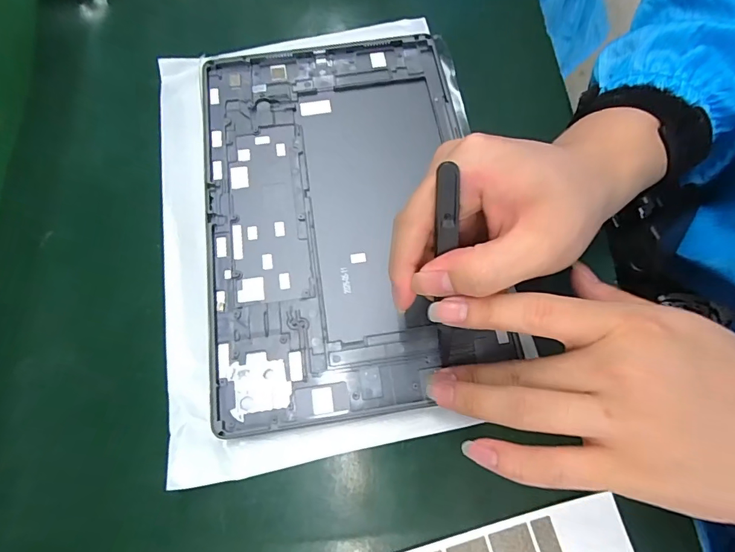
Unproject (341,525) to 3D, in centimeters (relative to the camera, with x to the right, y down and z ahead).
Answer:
(-1.3, 12.2, 21.0)

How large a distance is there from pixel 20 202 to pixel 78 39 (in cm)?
14.6

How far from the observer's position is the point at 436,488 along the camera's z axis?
0.705 feet

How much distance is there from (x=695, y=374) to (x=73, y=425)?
294 millimetres

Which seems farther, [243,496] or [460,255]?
[243,496]

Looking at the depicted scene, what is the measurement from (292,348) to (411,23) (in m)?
0.256

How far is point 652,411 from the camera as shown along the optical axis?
0.158 meters

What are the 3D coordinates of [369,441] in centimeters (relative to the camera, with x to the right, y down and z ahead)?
(0.1, 8.5, 22.1)

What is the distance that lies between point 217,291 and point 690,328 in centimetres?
23.1

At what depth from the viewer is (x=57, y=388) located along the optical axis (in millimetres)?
239

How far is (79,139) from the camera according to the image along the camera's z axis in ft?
1.012

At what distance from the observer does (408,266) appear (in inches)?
7.62

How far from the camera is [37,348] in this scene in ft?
0.813

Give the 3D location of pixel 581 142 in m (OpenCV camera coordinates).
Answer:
(0.109, -0.068, 0.219)

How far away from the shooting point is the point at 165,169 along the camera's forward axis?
28.6 cm

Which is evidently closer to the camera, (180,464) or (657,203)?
(180,464)

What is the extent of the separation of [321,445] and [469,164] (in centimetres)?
15.5

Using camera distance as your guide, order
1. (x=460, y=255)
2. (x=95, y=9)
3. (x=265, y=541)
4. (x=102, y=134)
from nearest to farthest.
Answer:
(x=460, y=255) → (x=265, y=541) → (x=102, y=134) → (x=95, y=9)

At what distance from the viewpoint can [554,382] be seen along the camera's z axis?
0.184m

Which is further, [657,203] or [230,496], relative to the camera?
[657,203]

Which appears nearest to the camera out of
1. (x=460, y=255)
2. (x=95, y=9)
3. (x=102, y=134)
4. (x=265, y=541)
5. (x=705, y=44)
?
(x=460, y=255)

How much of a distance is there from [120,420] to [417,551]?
16.9 centimetres

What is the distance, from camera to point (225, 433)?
21.8 centimetres
